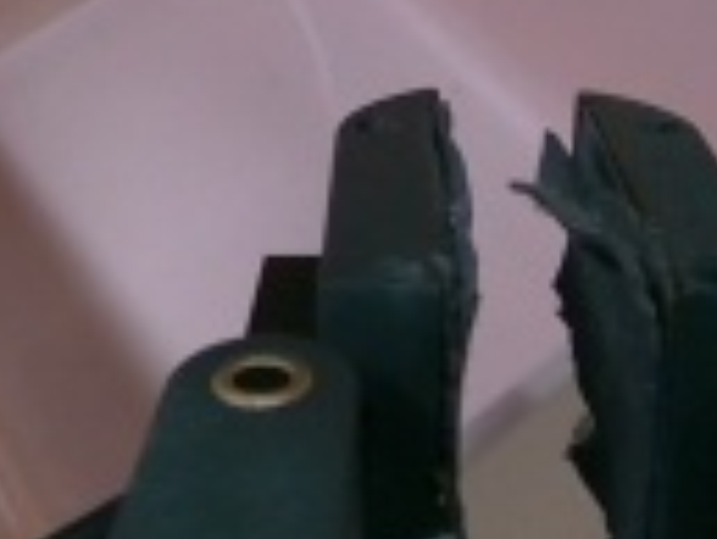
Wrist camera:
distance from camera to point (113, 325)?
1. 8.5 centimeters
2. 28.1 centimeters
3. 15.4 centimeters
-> 2.
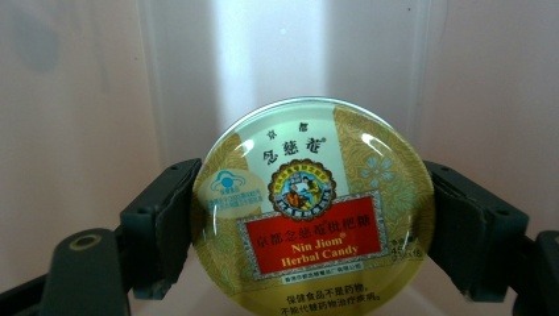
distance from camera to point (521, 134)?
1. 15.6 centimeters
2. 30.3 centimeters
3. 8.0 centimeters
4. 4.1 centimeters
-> 1.
